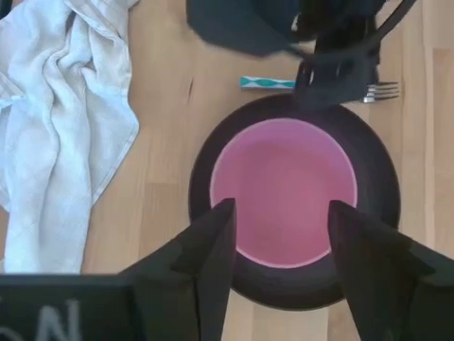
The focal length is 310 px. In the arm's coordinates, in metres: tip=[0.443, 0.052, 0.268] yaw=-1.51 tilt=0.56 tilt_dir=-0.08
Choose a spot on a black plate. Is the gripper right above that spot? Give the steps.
Black plate: pixel (301, 288)
Where the gripper would land: (245, 228)
Error right in the picture: about 0.068 m
Error up in the picture: about -0.068 m
Picture right, in the arm's axes = (cos(yaw), sin(yaw)) = (cos(-1.51), sin(-1.51)) = (0.061, -0.998)
Picture up, in the arm's axes = (-sin(yaw), cos(yaw)) = (0.998, 0.061)
Move = error right * picture right + error up * picture up = 0.068 * (0.061, -0.998) + (-0.068) * (0.998, 0.061) = (-0.064, -0.072) m
Target = tip + move = (0.443, 0.052) + (-0.064, -0.072) = (0.379, -0.020) m
Length of the move = sqrt((-0.064)^2 + (-0.072)^2) = 0.096 m
Lined up (within 0.02 m)? 0.096 >= 0.02, so no
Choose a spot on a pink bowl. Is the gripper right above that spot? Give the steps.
Pink bowl: pixel (284, 170)
Where the gripper would land: (245, 228)
Error right in the picture: about 0.048 m
Error up in the picture: about 0.069 m
Picture right, in the arm's axes = (cos(yaw), sin(yaw)) = (cos(-1.51), sin(-1.51)) = (0.061, -0.998)
Picture up, in the arm's axes = (-sin(yaw), cos(yaw)) = (0.998, 0.061)
Move = error right * picture right + error up * picture up = 0.048 * (0.061, -0.998) + 0.069 * (0.998, 0.061) = (0.072, -0.044) m
Target = tip + move = (0.443, 0.052) + (0.072, -0.044) = (0.515, 0.008) m
Length of the move = sqrt(0.072^2 + (-0.044)^2) = 0.084 m
Lined up (within 0.02 m)? 0.084 >= 0.02, so no
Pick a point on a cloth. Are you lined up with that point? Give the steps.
Cloth: pixel (48, 133)
Where the gripper would land: (245, 228)
Error right in the picture: about -0.226 m
Error up in the picture: about 0.106 m
Picture right, in the arm's axes = (cos(yaw), sin(yaw)) = (cos(-1.51), sin(-1.51)) = (0.061, -0.998)
Picture up, in the arm's axes = (-sin(yaw), cos(yaw)) = (0.998, 0.061)
Move = error right * picture right + error up * picture up = -0.226 * (0.061, -0.998) + 0.106 * (0.998, 0.061) = (0.092, 0.232) m
Target = tip + move = (0.443, 0.052) + (0.092, 0.232) = (0.535, 0.284) m
Length of the move = sqrt(0.092^2 + 0.232^2) = 0.250 m
Lined up (within 0.02 m)? 0.250 >= 0.02, so no
